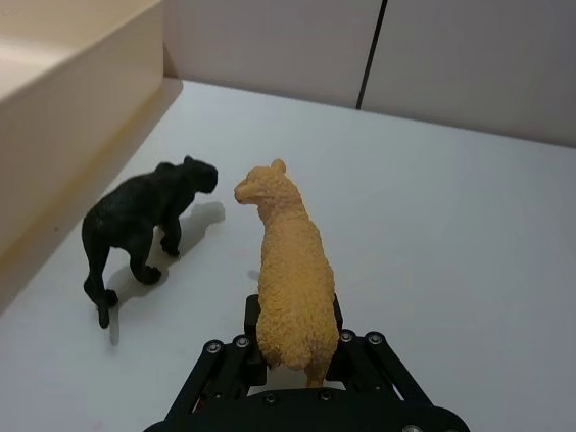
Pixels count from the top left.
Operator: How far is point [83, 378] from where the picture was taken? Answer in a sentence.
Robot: Looking through the camera, point [83, 378] is about 168 mm away.
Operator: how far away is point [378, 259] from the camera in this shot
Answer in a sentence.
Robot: In camera coordinates, point [378, 259] has a depth of 246 mm.
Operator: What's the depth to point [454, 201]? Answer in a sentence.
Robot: Point [454, 201] appears at a camera distance of 304 mm.
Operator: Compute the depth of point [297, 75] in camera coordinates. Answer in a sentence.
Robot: Measured from the camera, point [297, 75] is 395 mm away.
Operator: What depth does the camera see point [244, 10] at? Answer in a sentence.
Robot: From where the picture was taken, point [244, 10] is about 364 mm away.
